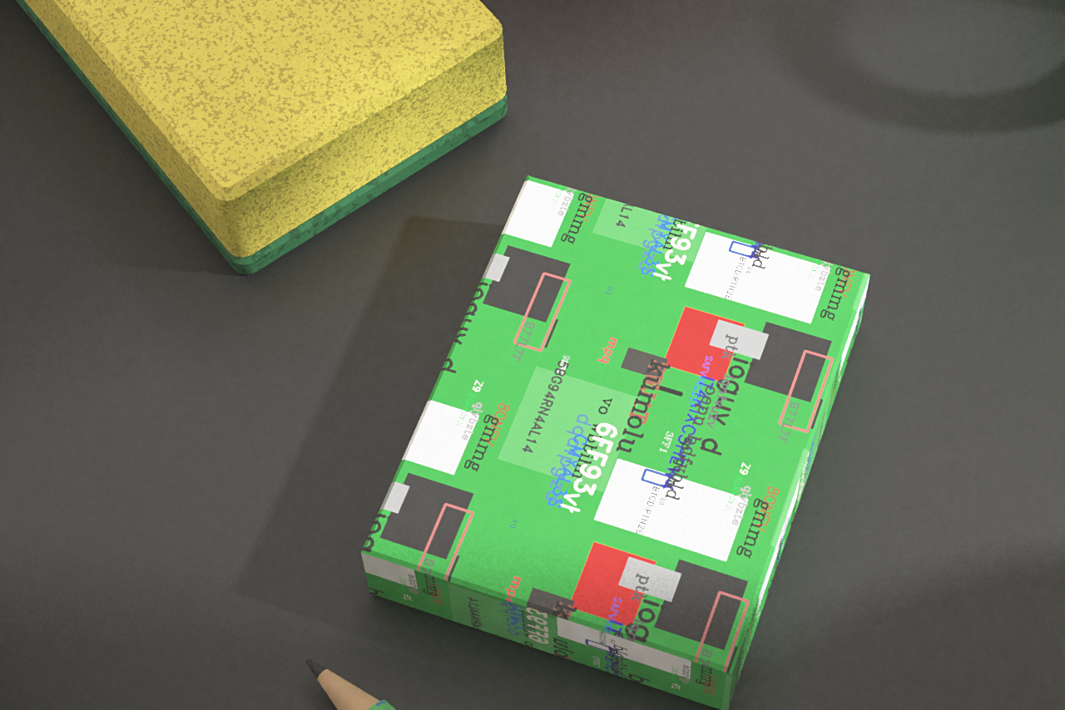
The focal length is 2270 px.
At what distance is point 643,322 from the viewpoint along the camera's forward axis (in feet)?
1.51

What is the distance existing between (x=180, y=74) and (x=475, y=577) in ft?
0.42

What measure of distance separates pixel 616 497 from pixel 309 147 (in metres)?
0.10

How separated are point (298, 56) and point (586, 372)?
0.09 meters

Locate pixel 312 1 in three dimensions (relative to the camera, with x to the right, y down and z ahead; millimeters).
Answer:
(-47, -76, 489)

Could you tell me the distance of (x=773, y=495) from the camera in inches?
17.29

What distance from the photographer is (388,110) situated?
0.48 m

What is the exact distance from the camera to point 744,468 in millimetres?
442

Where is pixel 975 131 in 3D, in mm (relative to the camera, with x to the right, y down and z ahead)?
(99, -50, 506)

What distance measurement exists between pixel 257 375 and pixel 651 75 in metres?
0.12

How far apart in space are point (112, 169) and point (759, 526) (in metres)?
0.17

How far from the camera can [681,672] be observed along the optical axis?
430 millimetres

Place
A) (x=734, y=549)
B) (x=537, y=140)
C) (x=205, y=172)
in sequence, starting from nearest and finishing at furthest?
(x=734, y=549), (x=205, y=172), (x=537, y=140)

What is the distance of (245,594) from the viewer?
0.46m

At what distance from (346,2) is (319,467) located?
0.10m

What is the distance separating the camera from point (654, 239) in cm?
46.9

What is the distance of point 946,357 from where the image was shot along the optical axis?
1.566 feet

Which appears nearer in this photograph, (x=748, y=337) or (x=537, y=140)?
(x=748, y=337)

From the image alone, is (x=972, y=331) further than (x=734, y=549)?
Yes

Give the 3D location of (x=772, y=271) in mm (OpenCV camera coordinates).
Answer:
(49, -17, 464)

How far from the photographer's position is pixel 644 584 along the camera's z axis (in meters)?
0.43

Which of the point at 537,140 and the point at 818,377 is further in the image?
the point at 537,140

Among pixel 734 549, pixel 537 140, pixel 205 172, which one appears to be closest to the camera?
pixel 734 549
